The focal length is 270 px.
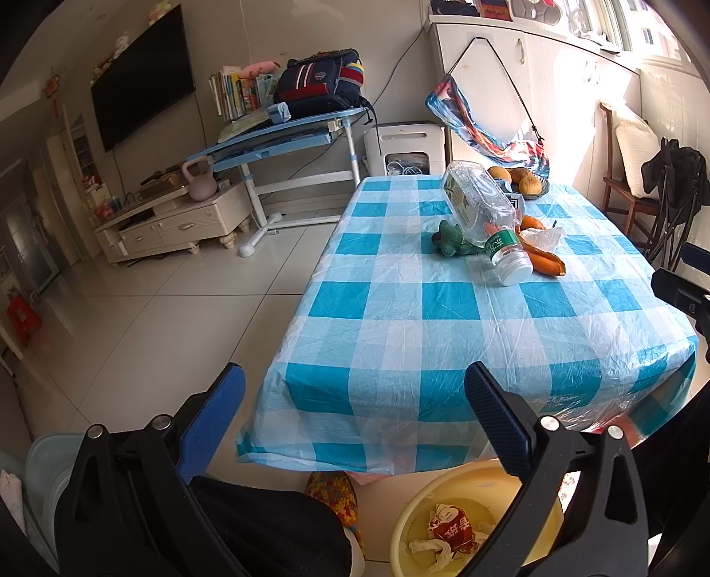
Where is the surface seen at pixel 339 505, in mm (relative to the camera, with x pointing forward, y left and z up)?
(383, 25, -396)

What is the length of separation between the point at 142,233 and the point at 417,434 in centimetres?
206.7

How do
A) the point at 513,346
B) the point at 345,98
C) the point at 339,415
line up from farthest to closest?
1. the point at 345,98
2. the point at 339,415
3. the point at 513,346

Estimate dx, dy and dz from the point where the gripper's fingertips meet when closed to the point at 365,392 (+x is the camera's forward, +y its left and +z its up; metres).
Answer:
(0.072, -0.010, -0.046)

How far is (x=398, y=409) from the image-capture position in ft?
0.66

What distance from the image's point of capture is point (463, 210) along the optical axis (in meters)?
0.29

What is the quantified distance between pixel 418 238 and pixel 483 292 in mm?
132

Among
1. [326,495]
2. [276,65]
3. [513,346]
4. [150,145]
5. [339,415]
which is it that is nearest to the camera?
[513,346]

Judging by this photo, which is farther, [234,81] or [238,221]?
[238,221]

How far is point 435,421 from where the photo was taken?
201mm

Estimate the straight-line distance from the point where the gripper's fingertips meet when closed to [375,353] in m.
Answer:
0.10

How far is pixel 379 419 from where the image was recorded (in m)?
0.21

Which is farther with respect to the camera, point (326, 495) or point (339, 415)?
point (326, 495)

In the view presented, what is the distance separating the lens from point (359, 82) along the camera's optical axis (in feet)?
2.73

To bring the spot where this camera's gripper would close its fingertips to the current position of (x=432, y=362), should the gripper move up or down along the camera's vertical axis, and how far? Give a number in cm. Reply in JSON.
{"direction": "down", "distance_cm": 2.4}

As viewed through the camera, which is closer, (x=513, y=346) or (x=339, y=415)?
(x=513, y=346)

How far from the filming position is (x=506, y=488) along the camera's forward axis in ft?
0.93

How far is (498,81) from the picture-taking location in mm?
784

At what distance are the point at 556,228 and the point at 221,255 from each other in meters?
1.52

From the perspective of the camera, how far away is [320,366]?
8.64 inches

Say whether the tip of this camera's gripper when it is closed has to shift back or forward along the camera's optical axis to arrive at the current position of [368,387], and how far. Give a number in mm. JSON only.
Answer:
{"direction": "forward", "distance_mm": 71}

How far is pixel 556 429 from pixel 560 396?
0.509 ft

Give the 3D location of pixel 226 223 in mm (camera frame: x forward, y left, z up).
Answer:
(1354, 695, 356)

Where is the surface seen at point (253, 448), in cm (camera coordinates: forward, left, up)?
(25.7, 11.3, -18.2)

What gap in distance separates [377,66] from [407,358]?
4.660ft

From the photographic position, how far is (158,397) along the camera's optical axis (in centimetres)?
72.3

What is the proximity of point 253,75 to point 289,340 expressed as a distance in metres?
1.47
